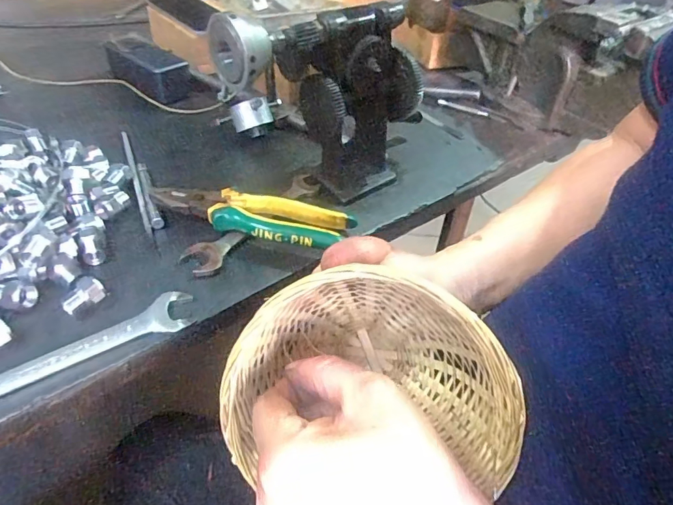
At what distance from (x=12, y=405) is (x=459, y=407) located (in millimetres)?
282

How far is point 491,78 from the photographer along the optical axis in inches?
26.82

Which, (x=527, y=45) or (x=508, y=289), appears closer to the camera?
(x=508, y=289)

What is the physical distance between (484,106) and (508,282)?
461mm

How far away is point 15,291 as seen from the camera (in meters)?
0.34

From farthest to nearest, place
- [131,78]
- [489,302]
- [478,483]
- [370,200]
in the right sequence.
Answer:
[131,78], [370,200], [489,302], [478,483]

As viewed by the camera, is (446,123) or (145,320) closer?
(145,320)

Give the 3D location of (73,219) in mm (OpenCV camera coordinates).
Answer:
(-231, -29, 405)

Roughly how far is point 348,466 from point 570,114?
612mm

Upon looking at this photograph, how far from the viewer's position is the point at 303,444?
178 mm

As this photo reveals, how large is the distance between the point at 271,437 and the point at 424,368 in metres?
0.14

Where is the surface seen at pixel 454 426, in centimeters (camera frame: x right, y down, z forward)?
(6.8, 10.0, 26.6)

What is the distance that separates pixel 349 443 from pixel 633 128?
0.31m

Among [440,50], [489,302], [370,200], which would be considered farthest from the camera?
[440,50]

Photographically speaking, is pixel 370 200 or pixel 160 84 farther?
pixel 160 84

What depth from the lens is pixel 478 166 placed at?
22.93 inches

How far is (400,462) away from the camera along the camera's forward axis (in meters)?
0.18

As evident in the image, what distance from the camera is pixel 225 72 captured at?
0.36 m

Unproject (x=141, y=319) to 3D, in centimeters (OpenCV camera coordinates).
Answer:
(-14.7, 5.1, 34.9)

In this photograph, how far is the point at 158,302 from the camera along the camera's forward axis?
0.36m

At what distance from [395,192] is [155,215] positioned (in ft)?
0.82

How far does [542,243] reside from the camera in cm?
30.7

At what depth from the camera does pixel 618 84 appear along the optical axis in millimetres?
595
